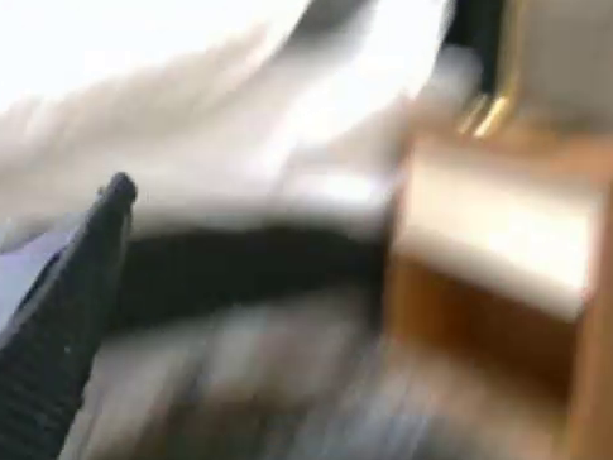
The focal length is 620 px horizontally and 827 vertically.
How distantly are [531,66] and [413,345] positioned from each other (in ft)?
1.595

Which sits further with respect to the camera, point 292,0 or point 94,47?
point 292,0

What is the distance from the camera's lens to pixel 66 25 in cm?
76.2

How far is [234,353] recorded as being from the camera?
982mm

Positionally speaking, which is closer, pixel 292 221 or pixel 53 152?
pixel 53 152

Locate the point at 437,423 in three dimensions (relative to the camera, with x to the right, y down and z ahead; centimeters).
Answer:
(22.7, 25.3, 105.4)

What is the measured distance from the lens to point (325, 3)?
1.103m

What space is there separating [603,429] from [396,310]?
1.225ft

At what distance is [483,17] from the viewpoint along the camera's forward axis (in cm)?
125.7

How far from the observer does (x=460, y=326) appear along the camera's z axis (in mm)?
1259

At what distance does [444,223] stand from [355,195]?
15.6 centimetres

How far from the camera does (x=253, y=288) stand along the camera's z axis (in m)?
1.008

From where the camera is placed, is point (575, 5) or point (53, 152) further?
point (575, 5)

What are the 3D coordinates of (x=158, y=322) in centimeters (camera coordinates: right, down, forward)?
(-21.3, 10.2, 91.1)

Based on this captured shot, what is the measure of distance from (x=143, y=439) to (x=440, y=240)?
1.720 ft

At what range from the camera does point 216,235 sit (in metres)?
0.952

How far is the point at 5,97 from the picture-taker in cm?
69.2

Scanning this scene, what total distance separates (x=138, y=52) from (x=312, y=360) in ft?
1.699

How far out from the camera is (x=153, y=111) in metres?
0.805

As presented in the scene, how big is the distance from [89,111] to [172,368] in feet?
1.004

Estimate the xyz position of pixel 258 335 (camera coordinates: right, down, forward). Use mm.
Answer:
(-77, 130, 1014)
